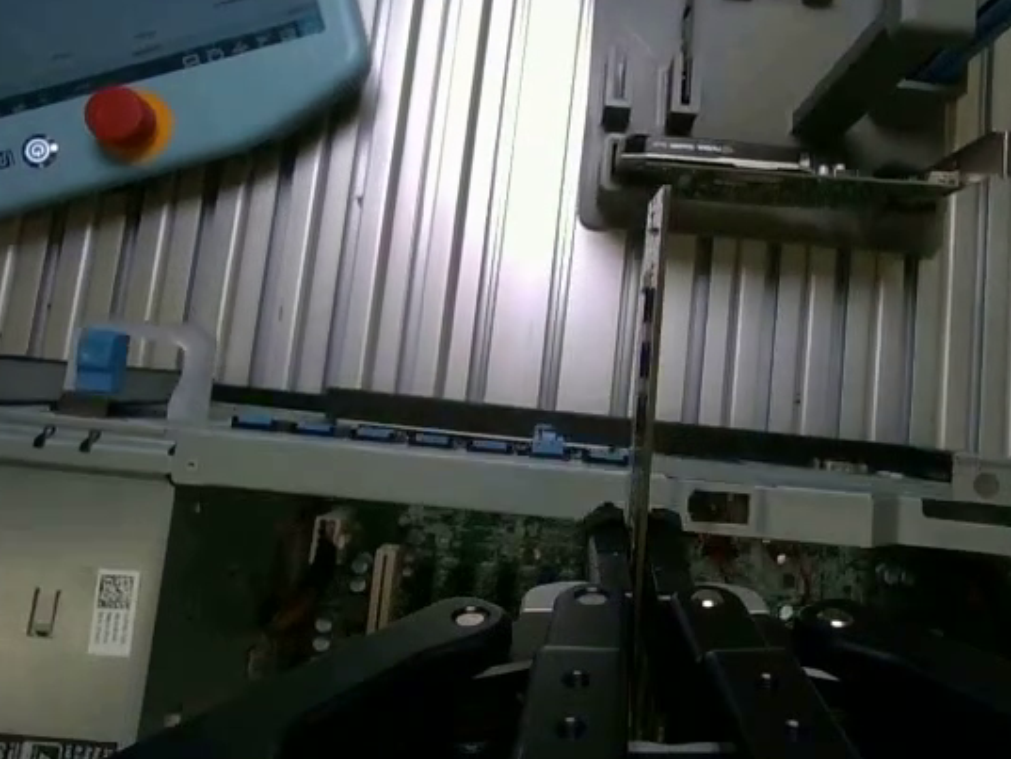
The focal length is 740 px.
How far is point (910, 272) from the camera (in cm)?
42.1
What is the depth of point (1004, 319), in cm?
41.9
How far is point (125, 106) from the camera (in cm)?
35.6
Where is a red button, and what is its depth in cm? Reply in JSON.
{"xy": [119, 117], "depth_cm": 35.5}
